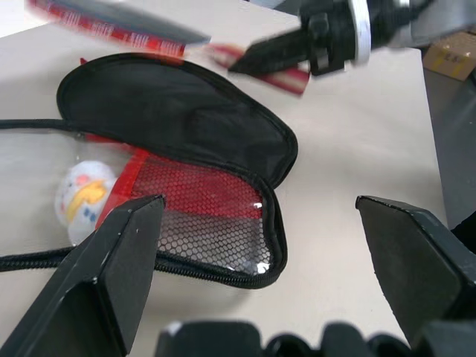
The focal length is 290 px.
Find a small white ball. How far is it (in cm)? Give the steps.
Position in the image: (85, 196)
Opposite edges: (66, 229), (97, 161)
Size in the image = √((97 − 66)² + (229 − 161)²) = 75 px
Real size ≈ 5.3 cm
Depth = focal length × real size / size in the image = 290 × 5.3 / 75 = 20.5 cm
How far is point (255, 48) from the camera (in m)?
0.261
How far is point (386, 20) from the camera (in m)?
0.227
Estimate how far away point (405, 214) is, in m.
0.076
